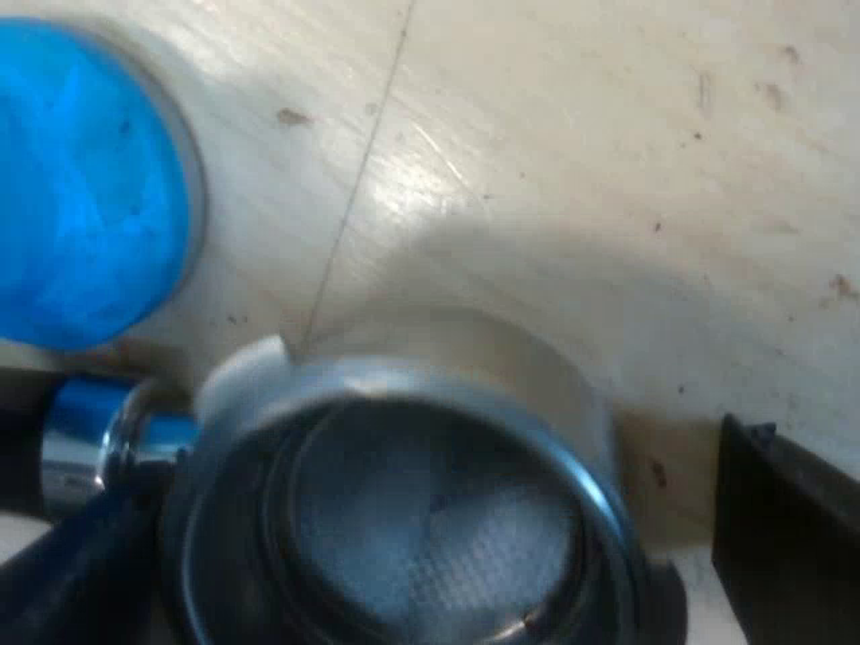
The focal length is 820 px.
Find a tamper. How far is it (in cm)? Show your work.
Pixel: (81, 188)
Opposite edges: (101, 51), (101, 341)
Apparent size = 341 - 51 = 290 px
Physical size ≈ 4.2 cm
Distance from the camera = focal length × physical size / apparent size = 820 × 4.2 / 290 = 11.9 cm
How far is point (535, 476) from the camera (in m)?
0.12
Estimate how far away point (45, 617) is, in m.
0.07
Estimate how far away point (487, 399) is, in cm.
9.1
